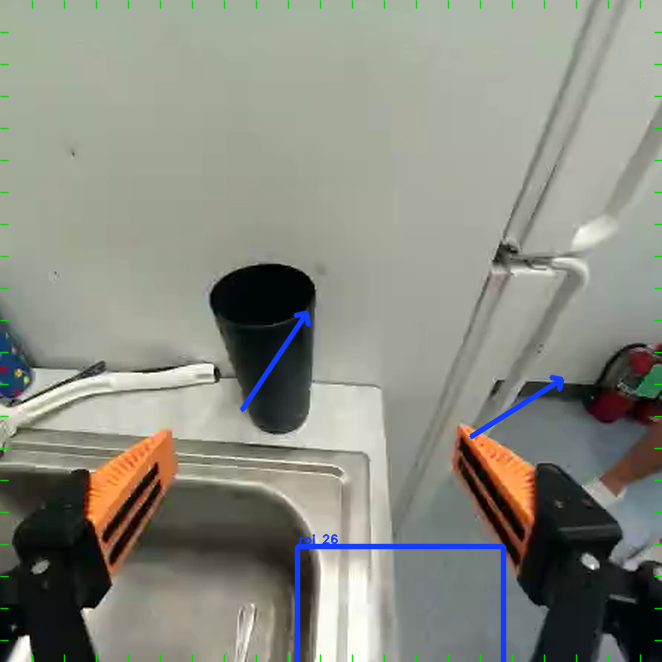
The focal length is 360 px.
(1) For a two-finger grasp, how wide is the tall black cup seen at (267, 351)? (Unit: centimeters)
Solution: 7.5
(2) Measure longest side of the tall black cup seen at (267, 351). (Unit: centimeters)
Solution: 17.7
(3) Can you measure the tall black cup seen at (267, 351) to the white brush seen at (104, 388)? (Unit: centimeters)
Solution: 25.9
